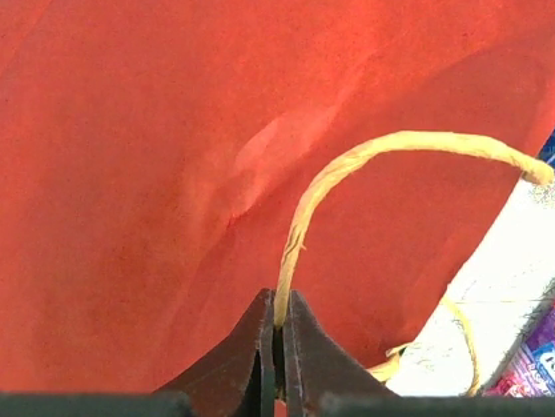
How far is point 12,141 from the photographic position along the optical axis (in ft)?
0.701

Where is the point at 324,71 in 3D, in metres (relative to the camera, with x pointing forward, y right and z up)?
(0.215, 0.019, 0.056)

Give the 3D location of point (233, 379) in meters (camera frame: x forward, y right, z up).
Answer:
(0.084, -0.007, -0.028)

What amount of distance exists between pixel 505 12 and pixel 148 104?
14.8cm

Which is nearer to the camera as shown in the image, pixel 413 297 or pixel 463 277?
pixel 413 297

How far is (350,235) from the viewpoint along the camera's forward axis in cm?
18.8

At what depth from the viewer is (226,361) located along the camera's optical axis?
93 mm

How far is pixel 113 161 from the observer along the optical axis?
212 millimetres

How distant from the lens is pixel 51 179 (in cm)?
21.0

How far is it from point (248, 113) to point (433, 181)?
0.079m

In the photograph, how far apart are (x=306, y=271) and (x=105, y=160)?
9.4cm

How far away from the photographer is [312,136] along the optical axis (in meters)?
0.210

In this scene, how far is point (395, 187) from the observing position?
18.8 centimetres

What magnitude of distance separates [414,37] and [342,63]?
0.030 metres

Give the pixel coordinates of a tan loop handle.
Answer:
[397, 141]

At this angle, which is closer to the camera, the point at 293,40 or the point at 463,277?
the point at 293,40

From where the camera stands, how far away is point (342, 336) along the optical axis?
6.91 inches

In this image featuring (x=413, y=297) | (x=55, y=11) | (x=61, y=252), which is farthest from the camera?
(x=55, y=11)
